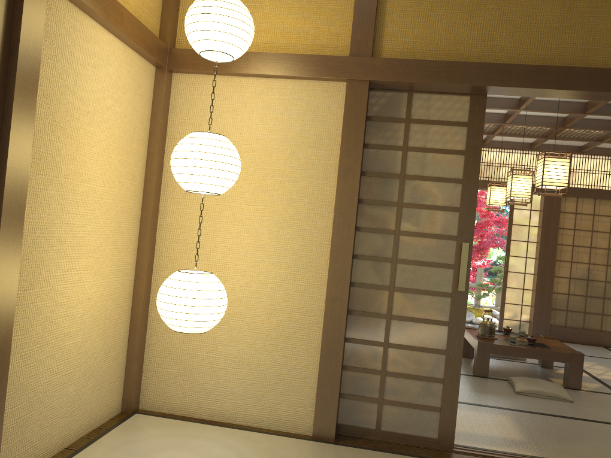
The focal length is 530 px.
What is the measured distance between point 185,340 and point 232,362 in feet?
1.10

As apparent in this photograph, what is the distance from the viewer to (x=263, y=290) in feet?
11.1

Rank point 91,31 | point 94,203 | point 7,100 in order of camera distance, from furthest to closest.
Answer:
point 94,203 > point 91,31 > point 7,100

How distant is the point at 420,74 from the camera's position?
10.5ft

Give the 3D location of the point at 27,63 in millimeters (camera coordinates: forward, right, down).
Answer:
(2178, -1142, -678)

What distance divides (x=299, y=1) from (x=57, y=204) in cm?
196

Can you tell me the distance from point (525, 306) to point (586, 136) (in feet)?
8.96

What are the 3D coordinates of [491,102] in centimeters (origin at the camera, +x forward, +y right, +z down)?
(613, 214, -146)

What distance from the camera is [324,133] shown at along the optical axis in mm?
3356

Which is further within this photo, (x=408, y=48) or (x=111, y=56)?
(x=408, y=48)

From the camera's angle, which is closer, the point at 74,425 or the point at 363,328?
the point at 74,425

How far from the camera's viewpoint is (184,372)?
3451 mm

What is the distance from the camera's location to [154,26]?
11.0ft

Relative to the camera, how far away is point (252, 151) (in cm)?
342

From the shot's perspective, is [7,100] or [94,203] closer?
[7,100]

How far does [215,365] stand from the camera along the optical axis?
342 centimetres

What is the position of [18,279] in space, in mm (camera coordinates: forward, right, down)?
(2325, -1256, 221)

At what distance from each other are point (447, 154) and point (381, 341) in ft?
4.15

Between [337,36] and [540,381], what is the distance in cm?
369

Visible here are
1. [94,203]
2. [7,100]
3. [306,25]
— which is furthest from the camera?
[306,25]

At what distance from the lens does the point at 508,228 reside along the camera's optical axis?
839 cm

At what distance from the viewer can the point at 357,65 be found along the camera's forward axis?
10.7ft

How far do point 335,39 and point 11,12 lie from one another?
1874 millimetres
